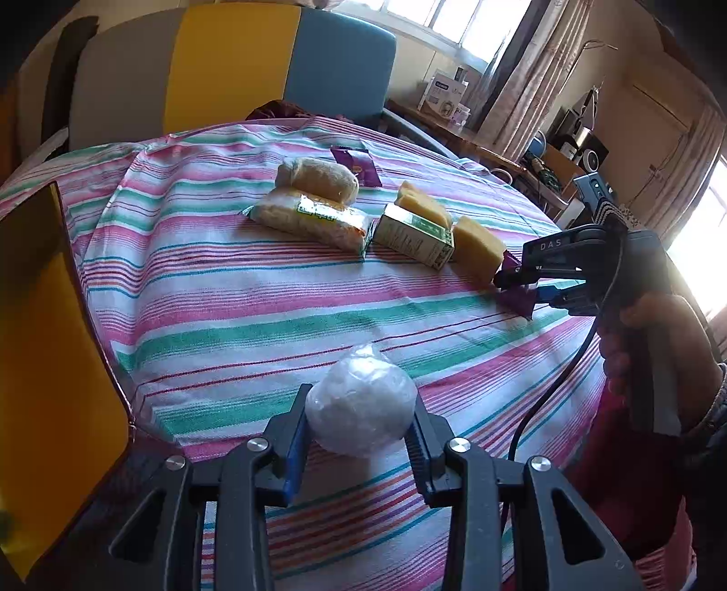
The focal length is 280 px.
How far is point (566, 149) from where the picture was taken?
1431 millimetres

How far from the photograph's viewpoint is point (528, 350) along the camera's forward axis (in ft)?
0.736

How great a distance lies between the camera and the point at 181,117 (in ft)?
1.805

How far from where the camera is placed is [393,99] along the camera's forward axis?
1023 millimetres

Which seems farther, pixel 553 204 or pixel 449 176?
pixel 553 204

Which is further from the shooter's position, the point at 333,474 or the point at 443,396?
the point at 443,396

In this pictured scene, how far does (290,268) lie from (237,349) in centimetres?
7.6

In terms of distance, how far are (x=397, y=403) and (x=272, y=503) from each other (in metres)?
0.055

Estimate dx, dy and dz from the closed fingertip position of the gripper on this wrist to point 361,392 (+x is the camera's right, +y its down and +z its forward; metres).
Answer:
(0.002, -0.008, -0.034)

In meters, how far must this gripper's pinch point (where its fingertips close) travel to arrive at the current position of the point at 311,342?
0.047

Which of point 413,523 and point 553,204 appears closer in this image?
point 413,523

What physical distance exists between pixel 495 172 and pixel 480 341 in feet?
3.393

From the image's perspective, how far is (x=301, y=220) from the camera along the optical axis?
20.9 centimetres

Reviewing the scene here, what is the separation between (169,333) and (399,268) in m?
0.185

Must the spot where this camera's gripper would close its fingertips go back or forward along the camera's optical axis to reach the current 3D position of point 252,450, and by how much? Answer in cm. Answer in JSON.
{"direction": "back", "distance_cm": 5.8}

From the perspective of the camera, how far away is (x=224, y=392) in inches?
4.95

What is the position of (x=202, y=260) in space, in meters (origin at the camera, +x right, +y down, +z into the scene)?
(-0.108, -0.040, 0.170)

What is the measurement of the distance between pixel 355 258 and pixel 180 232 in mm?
144

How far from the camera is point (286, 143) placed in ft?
1.084

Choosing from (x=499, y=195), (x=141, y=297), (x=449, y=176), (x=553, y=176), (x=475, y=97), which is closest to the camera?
(x=141, y=297)

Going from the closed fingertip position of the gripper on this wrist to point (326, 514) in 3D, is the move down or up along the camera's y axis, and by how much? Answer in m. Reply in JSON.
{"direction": "down", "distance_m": 0.056}

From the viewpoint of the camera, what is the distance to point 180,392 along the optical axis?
11.7cm

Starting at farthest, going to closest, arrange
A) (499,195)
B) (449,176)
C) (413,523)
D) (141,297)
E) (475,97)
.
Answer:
(475,97), (499,195), (449,176), (141,297), (413,523)

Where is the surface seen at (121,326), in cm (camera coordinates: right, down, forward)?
(-14.7, 0.5, 12.8)

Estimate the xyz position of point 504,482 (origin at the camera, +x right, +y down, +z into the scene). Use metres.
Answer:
(0.042, 0.047, 0.062)

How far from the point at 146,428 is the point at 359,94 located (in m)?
1.050

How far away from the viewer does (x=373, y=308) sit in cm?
19.7
